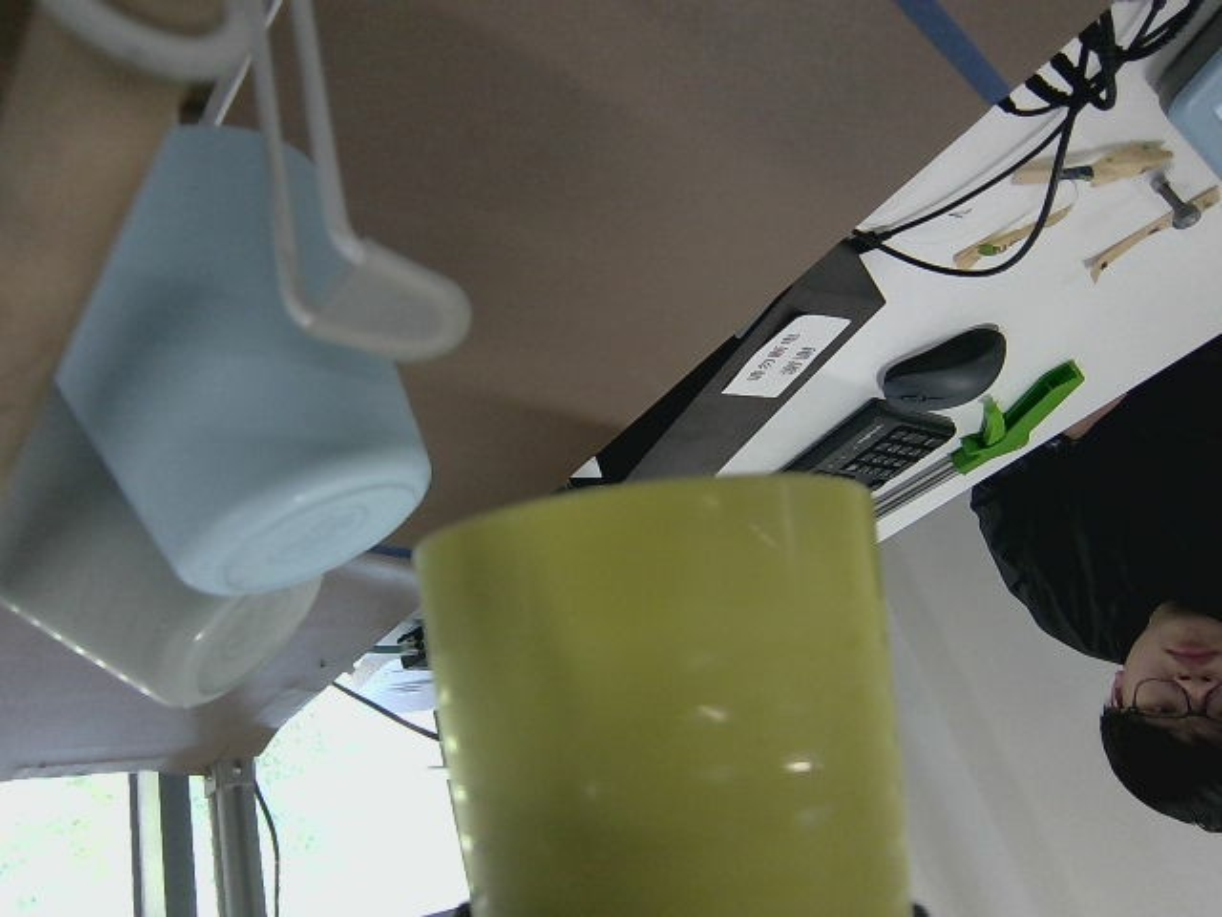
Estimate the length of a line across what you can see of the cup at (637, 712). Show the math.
Physical size ≈ 6.6 cm
Opposite edges: (443, 732), (890, 688)
Size in pixels = sqrt((890 - 443)^2 + (732 - 688)^2) = 449 px
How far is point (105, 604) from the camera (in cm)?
20.6
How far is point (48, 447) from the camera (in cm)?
20.4
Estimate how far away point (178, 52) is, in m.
0.08
